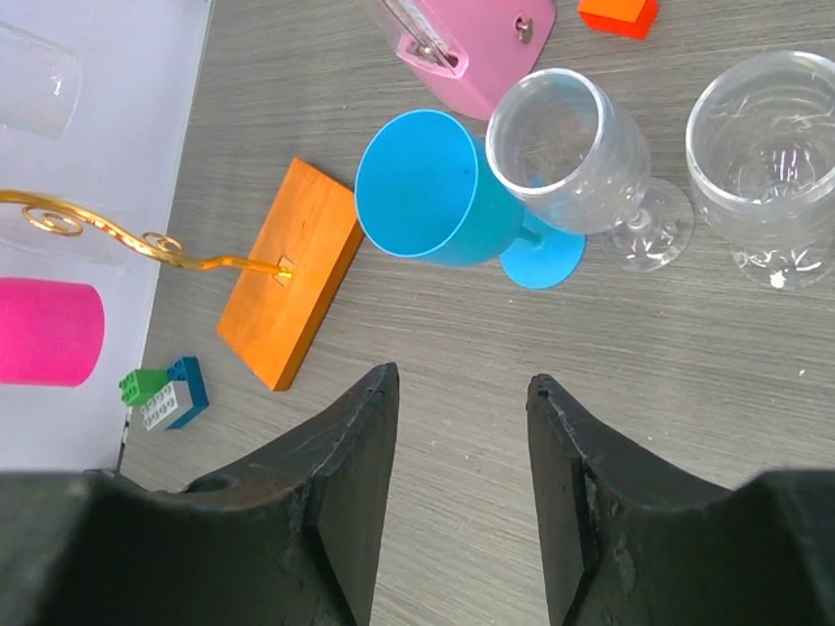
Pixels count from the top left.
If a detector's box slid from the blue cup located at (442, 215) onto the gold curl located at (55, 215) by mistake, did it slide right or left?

left

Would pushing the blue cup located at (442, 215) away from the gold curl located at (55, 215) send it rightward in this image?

yes

